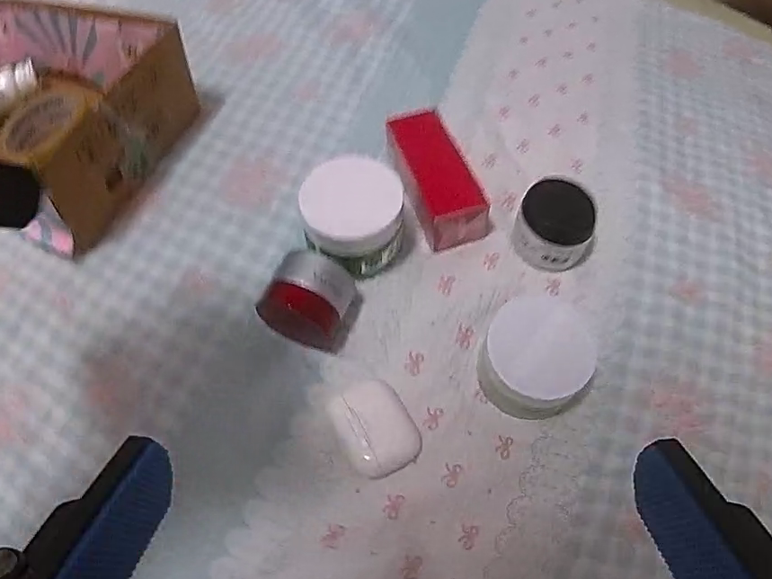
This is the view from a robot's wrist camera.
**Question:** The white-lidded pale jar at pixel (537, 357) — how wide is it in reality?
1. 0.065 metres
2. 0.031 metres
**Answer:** 1

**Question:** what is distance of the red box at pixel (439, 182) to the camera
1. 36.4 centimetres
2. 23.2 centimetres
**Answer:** 1

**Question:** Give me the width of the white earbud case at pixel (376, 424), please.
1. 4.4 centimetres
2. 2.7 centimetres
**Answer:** 1

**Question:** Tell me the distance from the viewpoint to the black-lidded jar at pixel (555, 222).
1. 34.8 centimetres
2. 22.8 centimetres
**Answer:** 1

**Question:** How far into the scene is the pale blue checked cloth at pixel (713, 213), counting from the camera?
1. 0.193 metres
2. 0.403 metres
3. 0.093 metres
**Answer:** 2

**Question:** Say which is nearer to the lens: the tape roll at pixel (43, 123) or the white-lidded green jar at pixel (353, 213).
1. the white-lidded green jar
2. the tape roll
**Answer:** 1

